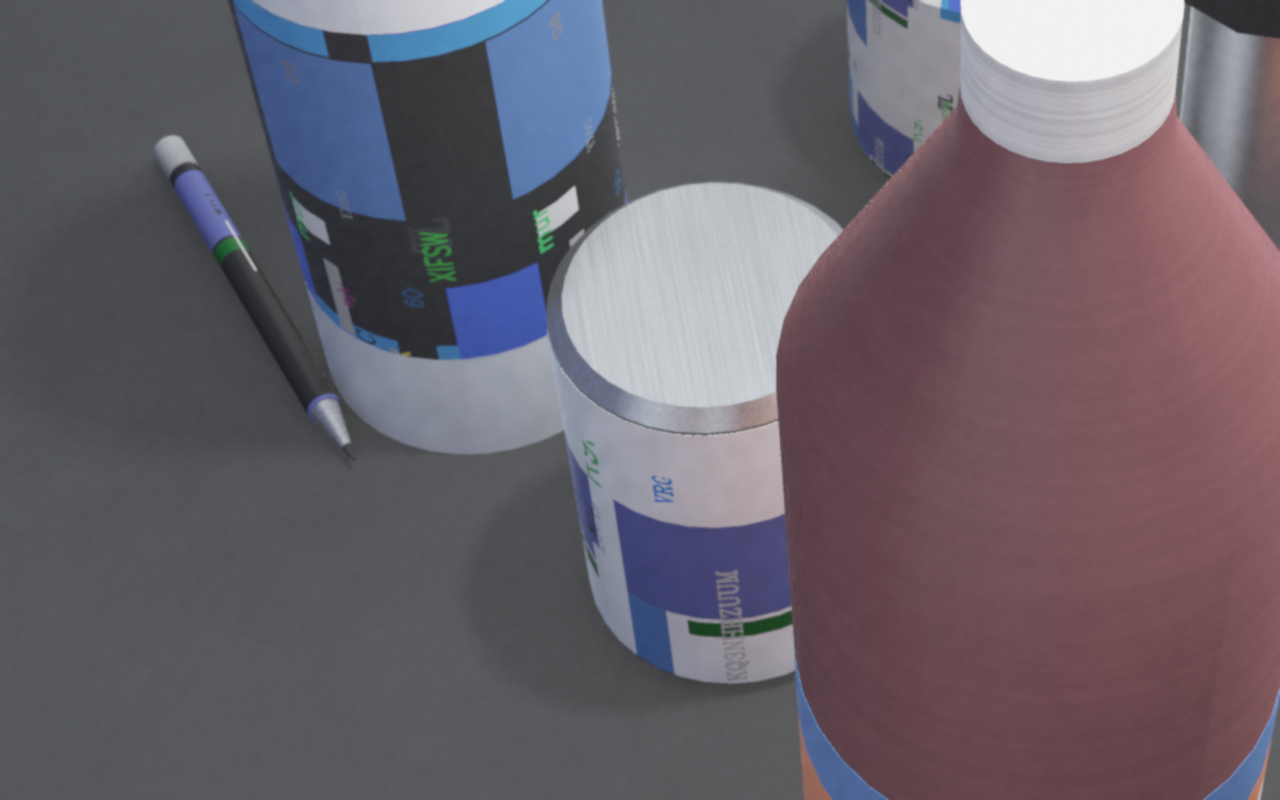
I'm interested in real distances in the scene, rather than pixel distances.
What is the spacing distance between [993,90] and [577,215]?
31.2 centimetres

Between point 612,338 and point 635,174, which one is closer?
point 612,338

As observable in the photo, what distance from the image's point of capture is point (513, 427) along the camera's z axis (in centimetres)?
71.8

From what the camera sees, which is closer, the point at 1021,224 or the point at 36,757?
the point at 1021,224

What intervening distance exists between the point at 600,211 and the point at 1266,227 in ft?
0.548

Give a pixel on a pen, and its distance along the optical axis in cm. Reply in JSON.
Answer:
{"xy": [253, 290], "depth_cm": 75.6}

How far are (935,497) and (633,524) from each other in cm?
22.6

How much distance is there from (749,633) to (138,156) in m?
0.266

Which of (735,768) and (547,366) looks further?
(547,366)

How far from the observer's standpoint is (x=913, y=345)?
1.314 ft

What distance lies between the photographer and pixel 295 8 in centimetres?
60.5

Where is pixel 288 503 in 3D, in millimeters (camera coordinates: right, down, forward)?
(-93, 27, 720)

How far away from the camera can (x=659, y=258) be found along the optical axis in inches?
24.26

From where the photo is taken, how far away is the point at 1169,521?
40.2cm

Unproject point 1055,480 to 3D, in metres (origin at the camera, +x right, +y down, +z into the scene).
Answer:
(0.061, 0.012, 0.398)

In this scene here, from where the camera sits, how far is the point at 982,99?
37.4 centimetres

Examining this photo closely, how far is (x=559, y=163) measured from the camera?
657 millimetres

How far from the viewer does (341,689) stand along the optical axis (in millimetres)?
682
